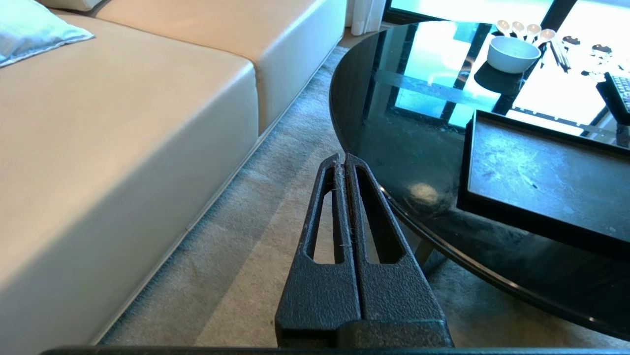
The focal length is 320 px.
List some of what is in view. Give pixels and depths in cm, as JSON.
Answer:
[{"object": "tray", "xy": [541, 173], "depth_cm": 54.3}]

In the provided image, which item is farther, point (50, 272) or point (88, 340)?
point (88, 340)

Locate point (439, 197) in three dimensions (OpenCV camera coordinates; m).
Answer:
(0.196, 0.020, 0.501)

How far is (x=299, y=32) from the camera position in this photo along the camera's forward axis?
1042 millimetres

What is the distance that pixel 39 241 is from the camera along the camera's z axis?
0.434 meters

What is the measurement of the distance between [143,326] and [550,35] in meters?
1.380

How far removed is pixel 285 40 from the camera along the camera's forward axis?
0.959 meters

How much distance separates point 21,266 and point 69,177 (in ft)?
0.476

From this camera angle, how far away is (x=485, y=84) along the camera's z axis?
2.480 feet

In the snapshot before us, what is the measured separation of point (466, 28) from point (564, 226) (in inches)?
30.39

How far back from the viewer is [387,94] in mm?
701

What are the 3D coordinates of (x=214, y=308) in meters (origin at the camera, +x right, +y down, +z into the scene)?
(-0.245, 0.306, 0.800)

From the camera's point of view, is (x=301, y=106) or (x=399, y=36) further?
(x=301, y=106)

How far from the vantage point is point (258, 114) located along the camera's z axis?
0.972 meters

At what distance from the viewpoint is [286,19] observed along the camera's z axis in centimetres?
99.8

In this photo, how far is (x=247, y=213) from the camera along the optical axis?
1016 mm

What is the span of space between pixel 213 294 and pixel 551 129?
836 mm

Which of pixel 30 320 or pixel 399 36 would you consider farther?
pixel 399 36
